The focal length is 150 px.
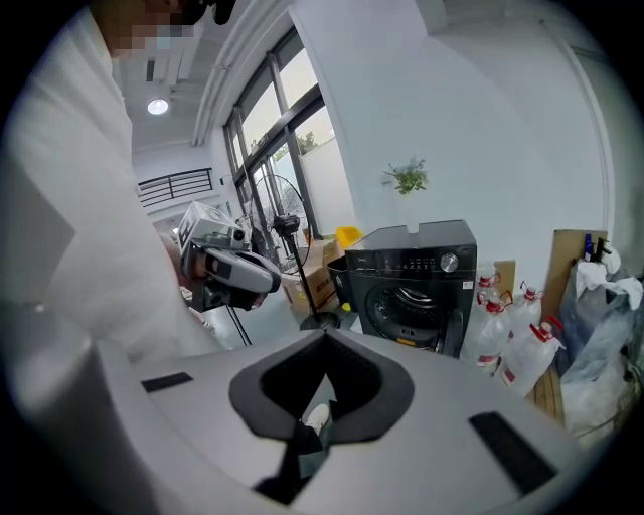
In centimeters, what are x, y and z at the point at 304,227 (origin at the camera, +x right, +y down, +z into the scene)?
(-28.3, -41.2, 208.4)

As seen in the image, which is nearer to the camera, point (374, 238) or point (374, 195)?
point (374, 238)

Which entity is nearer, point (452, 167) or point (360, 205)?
point (452, 167)

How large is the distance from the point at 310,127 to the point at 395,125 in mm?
1295

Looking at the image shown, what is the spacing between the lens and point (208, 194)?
10.863 ft

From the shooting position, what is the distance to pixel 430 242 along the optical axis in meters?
0.528

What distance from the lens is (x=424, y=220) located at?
106.1cm

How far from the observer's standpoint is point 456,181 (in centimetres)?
80.3

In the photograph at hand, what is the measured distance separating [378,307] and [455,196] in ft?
3.109

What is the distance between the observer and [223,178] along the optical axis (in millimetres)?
3378

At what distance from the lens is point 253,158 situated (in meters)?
2.529

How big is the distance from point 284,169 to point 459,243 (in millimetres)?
2566

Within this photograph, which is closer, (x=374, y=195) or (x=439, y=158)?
(x=439, y=158)

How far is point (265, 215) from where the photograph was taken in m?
2.909

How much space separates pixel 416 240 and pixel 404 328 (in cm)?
50.8

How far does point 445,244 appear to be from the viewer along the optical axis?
18.19 inches

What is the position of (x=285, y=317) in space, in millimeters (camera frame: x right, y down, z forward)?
(-473, 718, 1727)

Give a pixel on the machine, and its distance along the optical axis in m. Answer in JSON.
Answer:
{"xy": [413, 282], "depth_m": 0.578}
